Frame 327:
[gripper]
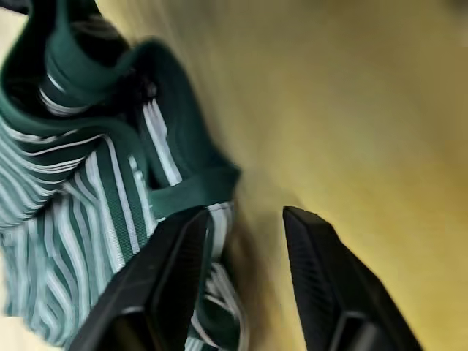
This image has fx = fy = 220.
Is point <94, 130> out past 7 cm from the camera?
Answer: Yes.
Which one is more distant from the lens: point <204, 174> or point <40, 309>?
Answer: Point <40, 309>.
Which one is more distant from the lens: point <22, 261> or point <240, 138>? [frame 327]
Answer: Point <22, 261>.
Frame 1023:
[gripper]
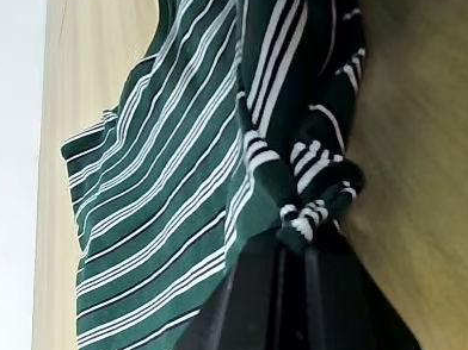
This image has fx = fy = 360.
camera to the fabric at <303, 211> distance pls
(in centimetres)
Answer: 8.3 cm.
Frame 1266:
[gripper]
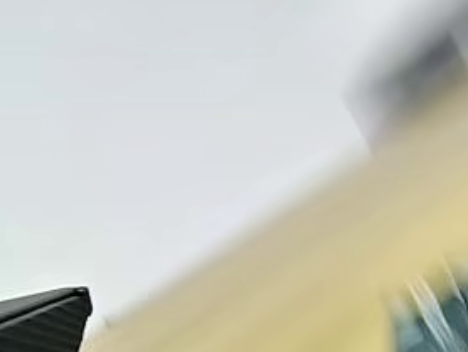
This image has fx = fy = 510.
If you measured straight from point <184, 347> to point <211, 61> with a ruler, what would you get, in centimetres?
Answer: 55.9 cm.
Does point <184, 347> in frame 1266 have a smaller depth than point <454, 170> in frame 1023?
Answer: No.
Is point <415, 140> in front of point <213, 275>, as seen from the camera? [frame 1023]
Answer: Yes.
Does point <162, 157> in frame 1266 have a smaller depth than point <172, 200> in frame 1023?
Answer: No.
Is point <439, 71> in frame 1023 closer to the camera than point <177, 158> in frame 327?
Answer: Yes.
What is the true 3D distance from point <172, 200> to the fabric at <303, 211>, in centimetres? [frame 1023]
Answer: 13.4 cm.
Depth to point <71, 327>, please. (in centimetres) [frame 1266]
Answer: 9.3 cm.
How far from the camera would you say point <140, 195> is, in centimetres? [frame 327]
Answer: 14.1 cm.
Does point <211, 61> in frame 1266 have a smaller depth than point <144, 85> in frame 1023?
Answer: No.
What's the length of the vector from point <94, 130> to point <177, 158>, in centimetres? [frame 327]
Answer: 5.7 cm.
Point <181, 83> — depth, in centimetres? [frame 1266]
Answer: 91.7 cm.
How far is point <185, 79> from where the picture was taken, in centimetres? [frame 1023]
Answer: 22.3 cm.
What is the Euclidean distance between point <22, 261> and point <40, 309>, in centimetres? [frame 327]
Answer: 4.8 cm.
